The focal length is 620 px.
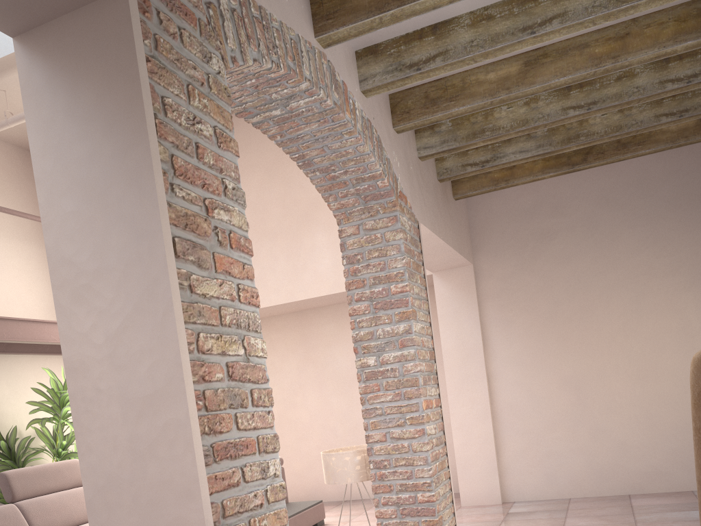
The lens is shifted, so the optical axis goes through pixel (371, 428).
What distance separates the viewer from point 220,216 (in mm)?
1816

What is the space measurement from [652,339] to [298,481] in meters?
4.13

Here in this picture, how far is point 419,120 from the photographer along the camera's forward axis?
141 inches

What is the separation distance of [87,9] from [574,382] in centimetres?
478

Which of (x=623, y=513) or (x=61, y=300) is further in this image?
(x=623, y=513)

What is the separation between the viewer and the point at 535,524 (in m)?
4.87

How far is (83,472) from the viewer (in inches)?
67.6

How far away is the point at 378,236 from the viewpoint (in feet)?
12.0

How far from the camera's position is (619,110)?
4181mm

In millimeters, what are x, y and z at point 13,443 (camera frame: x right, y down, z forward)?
(-3272, 133, 5669)

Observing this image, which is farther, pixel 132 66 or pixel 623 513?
pixel 623 513

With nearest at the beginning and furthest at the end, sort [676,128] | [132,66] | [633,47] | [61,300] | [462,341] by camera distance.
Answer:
[132,66] < [61,300] < [633,47] < [676,128] < [462,341]

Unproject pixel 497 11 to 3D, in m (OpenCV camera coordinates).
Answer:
(0.58, -1.94, 2.88)

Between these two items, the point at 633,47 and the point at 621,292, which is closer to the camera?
the point at 633,47

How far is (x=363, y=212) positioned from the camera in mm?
3663

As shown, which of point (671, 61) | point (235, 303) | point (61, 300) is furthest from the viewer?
point (671, 61)

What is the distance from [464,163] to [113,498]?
385 centimetres

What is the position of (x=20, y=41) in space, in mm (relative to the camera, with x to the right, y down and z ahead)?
(-930, -1027, 1646)

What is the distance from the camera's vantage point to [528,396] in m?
5.71

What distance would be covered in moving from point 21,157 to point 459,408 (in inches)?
210

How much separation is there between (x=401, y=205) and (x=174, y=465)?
8.46ft

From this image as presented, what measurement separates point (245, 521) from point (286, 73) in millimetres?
1740

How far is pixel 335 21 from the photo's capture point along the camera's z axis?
2.60m
